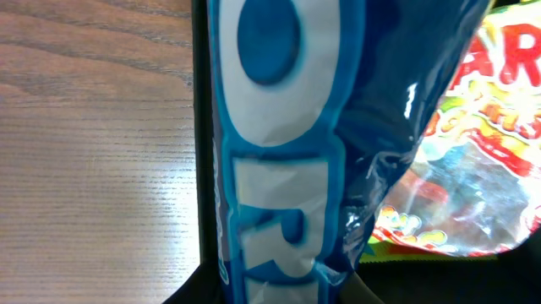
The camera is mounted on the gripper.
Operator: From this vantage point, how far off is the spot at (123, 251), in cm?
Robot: 18 centimetres
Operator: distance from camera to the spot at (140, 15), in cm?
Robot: 13 centimetres
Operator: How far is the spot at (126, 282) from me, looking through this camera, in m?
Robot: 0.19 metres
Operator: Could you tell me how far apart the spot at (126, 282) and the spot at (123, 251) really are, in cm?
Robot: 3 centimetres
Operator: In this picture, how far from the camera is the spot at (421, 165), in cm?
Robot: 14 centimetres
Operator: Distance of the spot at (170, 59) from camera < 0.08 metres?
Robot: no
